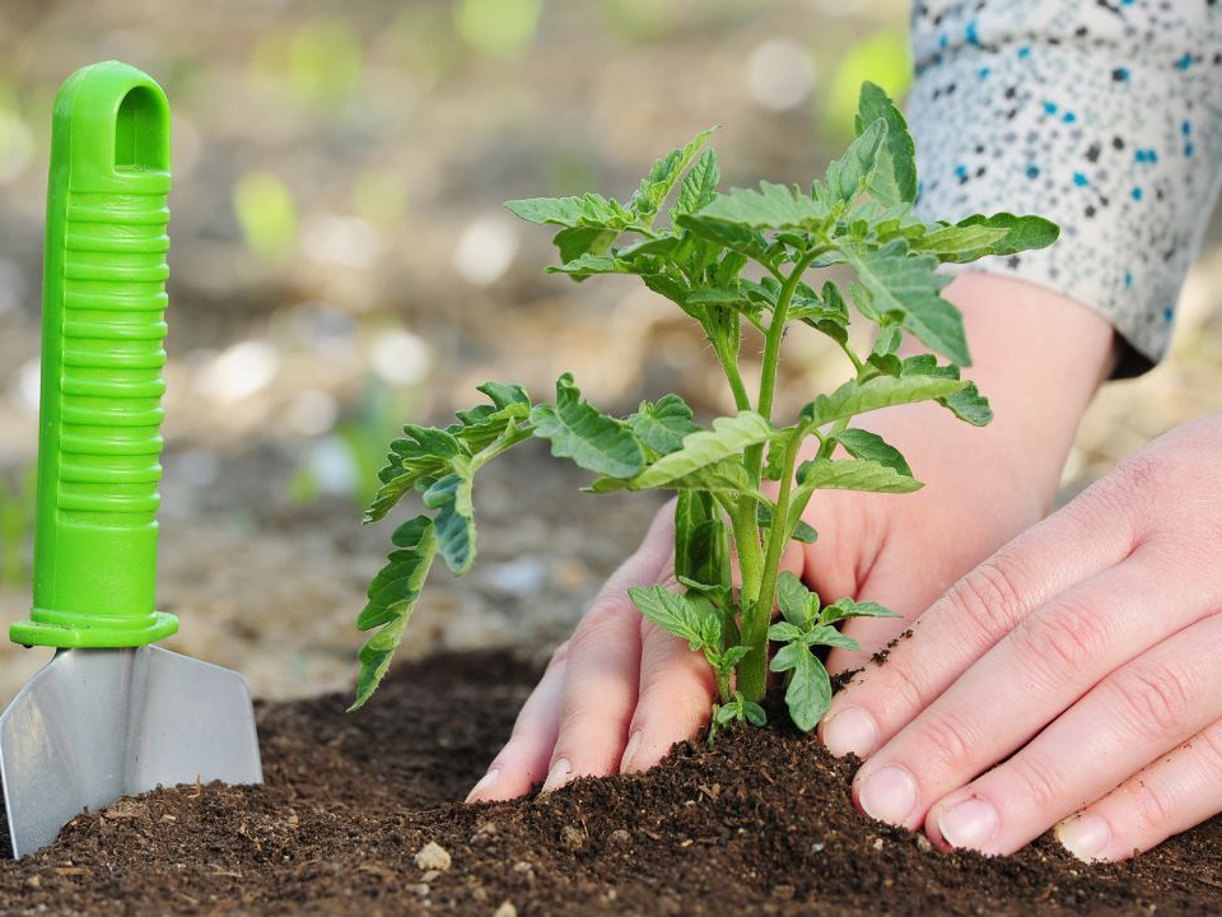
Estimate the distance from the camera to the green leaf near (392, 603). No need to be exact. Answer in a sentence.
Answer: It's about 53 centimeters away.
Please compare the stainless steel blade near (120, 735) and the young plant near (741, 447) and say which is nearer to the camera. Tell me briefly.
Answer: The young plant.
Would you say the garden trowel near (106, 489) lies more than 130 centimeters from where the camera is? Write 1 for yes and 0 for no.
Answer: 0
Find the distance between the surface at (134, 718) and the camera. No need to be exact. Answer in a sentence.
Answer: It's roughly 60 centimeters from the lens.
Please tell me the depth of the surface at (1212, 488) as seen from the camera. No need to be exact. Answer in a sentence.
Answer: The surface at (1212, 488) sits about 60 centimeters away.
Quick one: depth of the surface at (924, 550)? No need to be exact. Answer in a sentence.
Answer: It's roughly 64 centimeters from the lens.
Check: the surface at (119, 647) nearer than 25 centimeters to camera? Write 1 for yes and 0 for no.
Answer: 0
